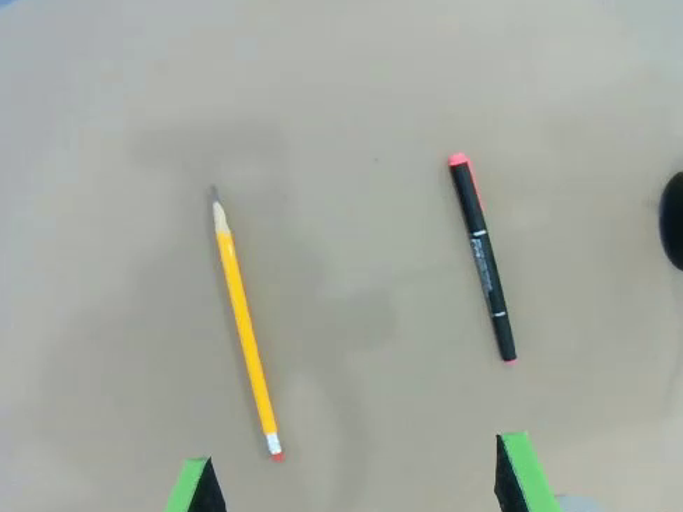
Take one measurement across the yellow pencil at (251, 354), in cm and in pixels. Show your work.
Actual span ~ 15.8 cm
Endpoints: (214, 196), (276, 461)
Apparent span = sqrt((276 - 214)**2 + (461 - 196)**2) = 272 px
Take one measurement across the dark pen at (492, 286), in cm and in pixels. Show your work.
Actual span ~ 13.6 cm
Endpoints: (456, 153), (513, 363)
Apparent span = sqrt((513 - 456)**2 + (363 - 153)**2) = 218 px
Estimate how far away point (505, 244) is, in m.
0.309
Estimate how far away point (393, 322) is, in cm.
30.1
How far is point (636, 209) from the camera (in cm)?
32.9
